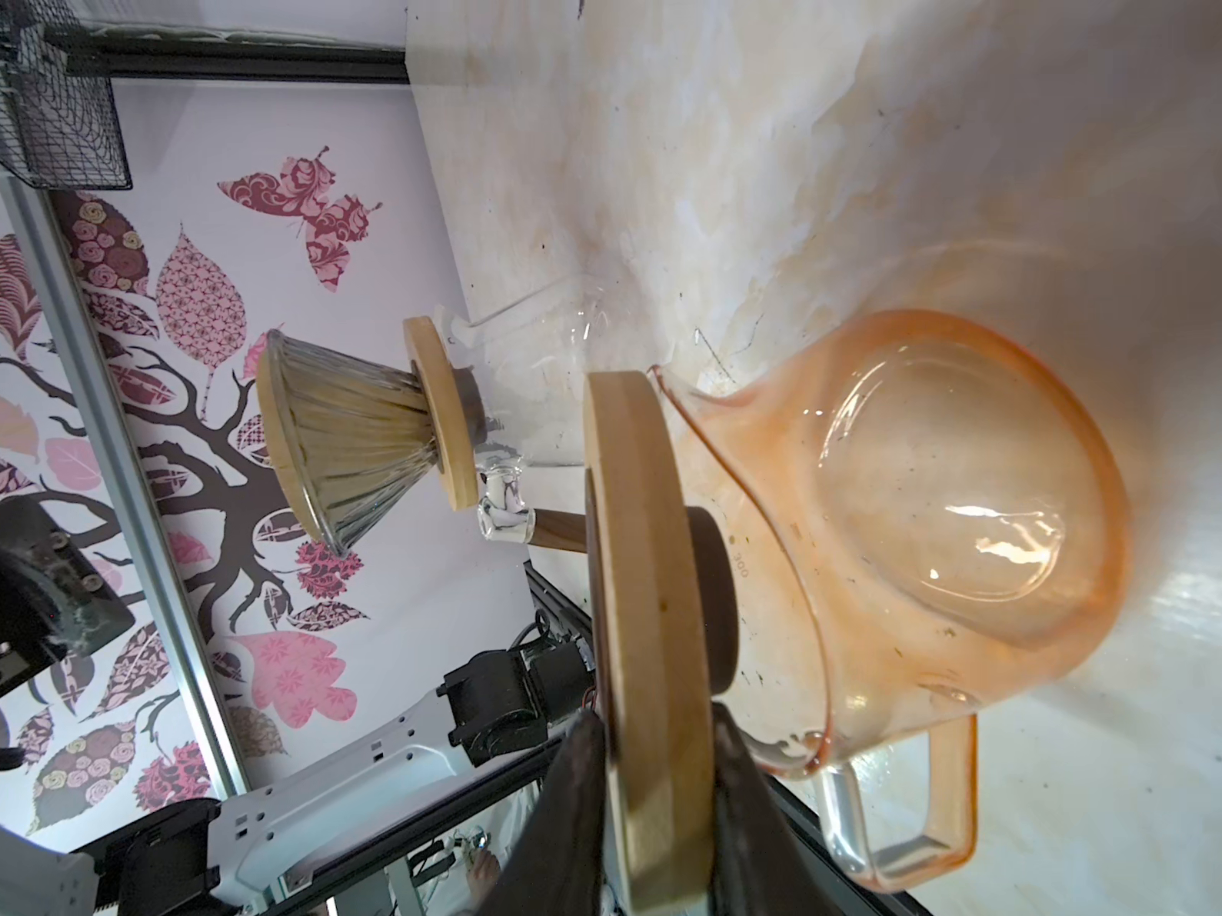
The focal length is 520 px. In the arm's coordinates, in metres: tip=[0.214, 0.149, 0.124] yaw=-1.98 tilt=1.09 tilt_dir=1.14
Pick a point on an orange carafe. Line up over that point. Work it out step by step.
Orange carafe: at (995, 540)
Going straight down, the gripper lands at: (998, 546)
Gap right in the picture ≈ -0.002 m
Gap up in the picture ≈ 0.001 m
Picture right, in the arm's axes = (cos(yaw), sin(yaw)) = (cos(-1.98), sin(-1.98)) = (-0.398, -0.917)
Picture up, in the arm's axes = (-sin(yaw), cos(yaw)) = (0.917, -0.398)
Move = gap right × picture right + gap up × picture up = -0.002 × (-0.398, -0.917) + 0.001 × (0.917, -0.398) = (0.002, 0.001) m
New position = tip + move = (0.214, 0.149) + (0.002, 0.001) = (0.216, 0.150) m
Distance to move = √(0.002² + 0.001²) = 0.002 m
Lined up before the move (within 0.02 m)? 0.002 < 0.02, so yes
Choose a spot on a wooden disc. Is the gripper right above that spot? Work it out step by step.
Wooden disc: at (426, 351)
Going straight down, the gripper lands at: (998, 546)
Gap right in the picture ≈ -0.205 m
Gap up in the picture ≈ 0.013 m
Picture right, in the arm's axes = (cos(yaw), sin(yaw)) = (cos(-1.98), sin(-1.98)) = (-0.398, -0.917)
Picture up, in the arm's axes = (-sin(yaw), cos(yaw)) = (0.917, -0.398)
Move = gap right × picture right + gap up × picture up = -0.205 × (-0.398, -0.917) + 0.013 × (0.917, -0.398) = (0.094, 0.183) m
New position = tip + move = (0.214, 0.149) + (0.094, 0.183) = (0.308, 0.332) m
Distance to move = √(0.094² + 0.183²) = 0.206 m
Lined up (within 0.02 m)? 0.206 ≥ 0.02, so no
